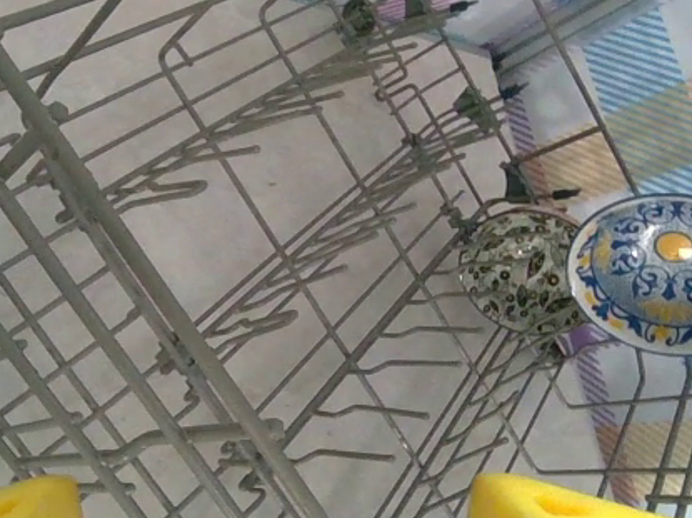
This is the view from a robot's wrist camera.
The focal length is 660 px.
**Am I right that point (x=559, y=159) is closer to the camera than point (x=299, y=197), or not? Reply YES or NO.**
NO

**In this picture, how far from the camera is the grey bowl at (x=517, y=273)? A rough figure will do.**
578 millimetres

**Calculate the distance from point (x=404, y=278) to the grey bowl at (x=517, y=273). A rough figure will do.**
95 millimetres

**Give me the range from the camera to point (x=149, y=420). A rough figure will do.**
383 millimetres

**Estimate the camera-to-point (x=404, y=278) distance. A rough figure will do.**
585 millimetres

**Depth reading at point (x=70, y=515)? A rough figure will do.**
85 millimetres

